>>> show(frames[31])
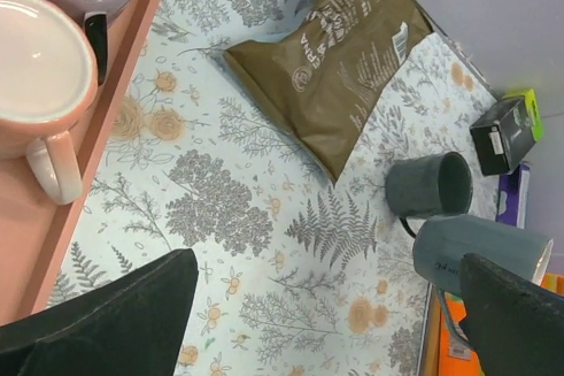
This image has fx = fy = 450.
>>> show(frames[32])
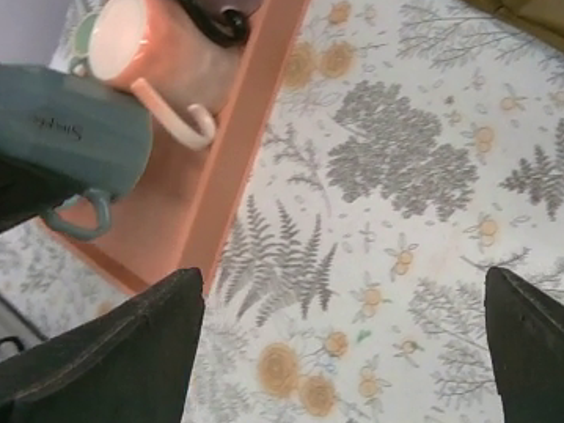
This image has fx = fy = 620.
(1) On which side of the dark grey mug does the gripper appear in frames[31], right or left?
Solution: left
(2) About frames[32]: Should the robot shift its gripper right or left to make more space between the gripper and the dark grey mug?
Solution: right
